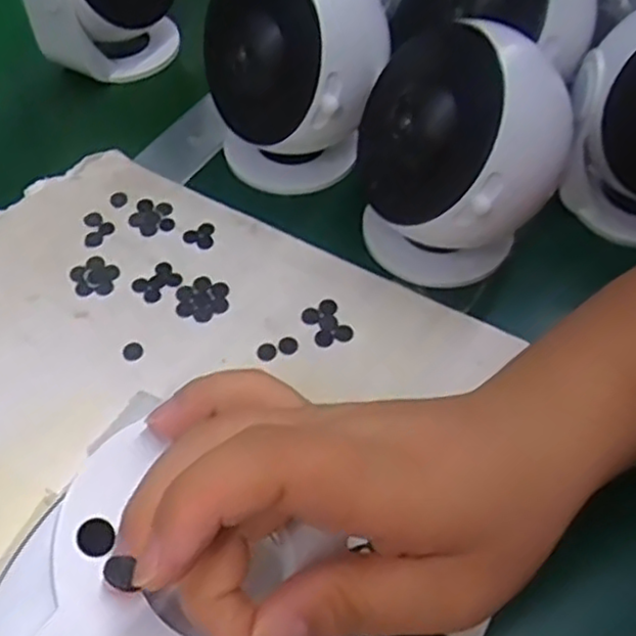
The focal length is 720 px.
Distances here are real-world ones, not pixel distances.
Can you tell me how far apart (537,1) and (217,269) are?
0.736ft

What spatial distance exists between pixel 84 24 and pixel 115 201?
126mm

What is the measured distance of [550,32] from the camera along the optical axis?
1.270 feet

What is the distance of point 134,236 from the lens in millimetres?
419

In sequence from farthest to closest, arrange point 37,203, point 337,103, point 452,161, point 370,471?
1. point 37,203
2. point 337,103
3. point 452,161
4. point 370,471

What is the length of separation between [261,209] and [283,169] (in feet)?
0.099

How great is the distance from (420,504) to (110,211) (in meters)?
0.320

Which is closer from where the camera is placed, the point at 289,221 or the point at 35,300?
the point at 35,300

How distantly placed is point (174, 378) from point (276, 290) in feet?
0.245

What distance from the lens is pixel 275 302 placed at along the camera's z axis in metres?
0.392

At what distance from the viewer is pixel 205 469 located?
152 millimetres

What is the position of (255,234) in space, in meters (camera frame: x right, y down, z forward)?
(-0.037, -0.049, 0.425)

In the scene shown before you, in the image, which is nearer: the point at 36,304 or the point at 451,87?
the point at 451,87

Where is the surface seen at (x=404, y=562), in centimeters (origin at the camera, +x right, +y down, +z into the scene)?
(2.1, 6.0, 17.5)

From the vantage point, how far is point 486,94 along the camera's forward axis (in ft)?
1.073

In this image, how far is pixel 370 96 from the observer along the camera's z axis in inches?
15.20

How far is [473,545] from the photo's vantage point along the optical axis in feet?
0.569

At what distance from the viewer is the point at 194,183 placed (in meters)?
0.456

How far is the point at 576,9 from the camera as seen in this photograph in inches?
15.40

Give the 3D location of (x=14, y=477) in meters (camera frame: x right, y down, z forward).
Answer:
(-0.140, 0.073, 0.332)

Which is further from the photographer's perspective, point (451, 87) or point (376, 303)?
point (376, 303)

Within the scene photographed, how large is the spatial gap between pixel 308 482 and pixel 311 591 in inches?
1.48

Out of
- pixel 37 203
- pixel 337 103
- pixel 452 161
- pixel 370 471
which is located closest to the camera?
pixel 370 471
